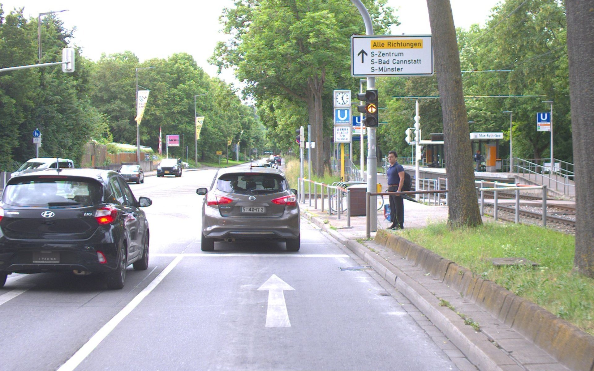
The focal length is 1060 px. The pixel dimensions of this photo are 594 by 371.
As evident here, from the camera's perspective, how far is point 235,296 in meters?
12.4

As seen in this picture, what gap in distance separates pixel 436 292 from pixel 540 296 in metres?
2.51

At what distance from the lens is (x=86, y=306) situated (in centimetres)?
1161

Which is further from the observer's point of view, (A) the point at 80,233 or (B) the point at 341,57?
(B) the point at 341,57

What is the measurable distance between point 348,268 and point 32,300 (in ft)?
18.3

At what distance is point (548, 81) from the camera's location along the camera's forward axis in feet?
208

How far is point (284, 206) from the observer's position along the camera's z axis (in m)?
17.9

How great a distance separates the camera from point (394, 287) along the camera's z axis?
44.3 feet

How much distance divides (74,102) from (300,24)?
79.3 ft

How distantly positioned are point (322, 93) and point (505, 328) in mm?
52625

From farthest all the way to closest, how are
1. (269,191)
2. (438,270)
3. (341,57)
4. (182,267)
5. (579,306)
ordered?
(341,57) > (269,191) > (182,267) > (438,270) > (579,306)

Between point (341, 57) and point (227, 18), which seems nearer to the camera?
point (341, 57)

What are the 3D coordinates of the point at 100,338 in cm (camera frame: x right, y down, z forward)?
(-172, 137, 937)

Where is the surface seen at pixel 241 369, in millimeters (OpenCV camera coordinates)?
(-404, 1393, 7920)

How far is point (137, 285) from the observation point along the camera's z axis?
13.5 meters

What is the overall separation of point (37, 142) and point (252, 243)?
48.6 meters

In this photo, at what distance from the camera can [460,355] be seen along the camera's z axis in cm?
865

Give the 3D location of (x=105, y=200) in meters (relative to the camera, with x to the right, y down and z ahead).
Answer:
(-2.29, 0.23, 12.84)

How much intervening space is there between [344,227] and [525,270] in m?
14.6

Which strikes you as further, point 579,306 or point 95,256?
point 95,256

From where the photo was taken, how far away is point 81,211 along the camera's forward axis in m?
12.6

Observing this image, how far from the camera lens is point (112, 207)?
42.0ft

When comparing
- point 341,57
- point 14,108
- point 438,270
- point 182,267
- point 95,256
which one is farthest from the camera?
point 14,108
